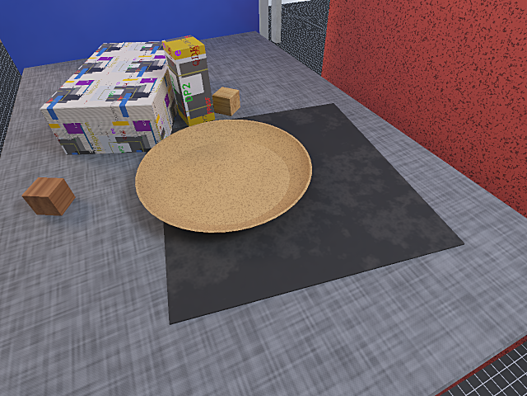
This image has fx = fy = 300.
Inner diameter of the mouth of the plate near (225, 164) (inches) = 7.9 in
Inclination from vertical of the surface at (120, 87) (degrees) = 90 deg
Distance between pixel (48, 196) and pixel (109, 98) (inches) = 5.6 in
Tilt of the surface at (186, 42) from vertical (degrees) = 90 deg
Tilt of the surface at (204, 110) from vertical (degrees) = 0 deg
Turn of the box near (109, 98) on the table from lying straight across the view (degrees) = 88 deg
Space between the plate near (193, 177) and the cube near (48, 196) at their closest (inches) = 3.1 in
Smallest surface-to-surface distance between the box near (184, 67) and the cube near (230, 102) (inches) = 0.4 in
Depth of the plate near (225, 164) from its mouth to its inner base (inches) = 0.7 in
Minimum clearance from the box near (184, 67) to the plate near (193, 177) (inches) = 1.4 in
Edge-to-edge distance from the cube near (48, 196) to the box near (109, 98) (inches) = 3.1 in
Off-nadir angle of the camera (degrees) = 45 deg
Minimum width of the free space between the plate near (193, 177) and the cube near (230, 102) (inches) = 2.1 in
